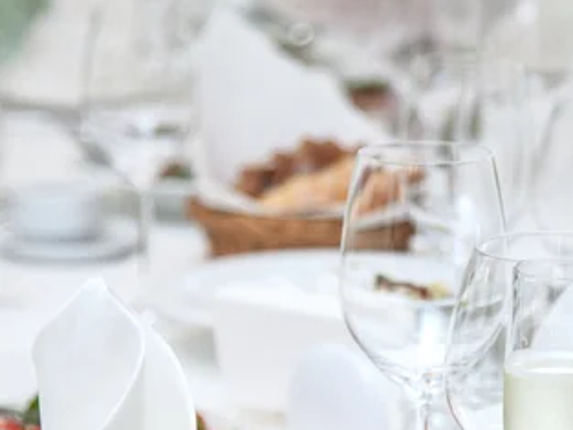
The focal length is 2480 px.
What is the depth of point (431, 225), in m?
1.335
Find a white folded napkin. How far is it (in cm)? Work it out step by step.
Pixel: (260, 107)
Endpoints: (198, 79), (365, 143)
Apparent span = √((365 − 198)² + (143 − 79)²) = 179 px
True span ≈ 14.3 cm
Distance = focal length × true span ÷ apparent span = 2480 × 14.3 ÷ 179 = 198.1 cm
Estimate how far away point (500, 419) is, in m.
1.167
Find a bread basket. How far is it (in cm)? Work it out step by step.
Pixel: (284, 231)
Endpoints: (189, 215), (409, 238)
Apparent span = √((409 − 189)² + (238 − 215)²) = 221 px
True span ≈ 15.4 cm
Distance = focal length × true span ÷ apparent span = 2480 × 15.4 ÷ 221 = 172.8 cm
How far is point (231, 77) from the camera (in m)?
1.976
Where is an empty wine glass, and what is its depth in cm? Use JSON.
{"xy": [414, 322], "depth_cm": 127.5}
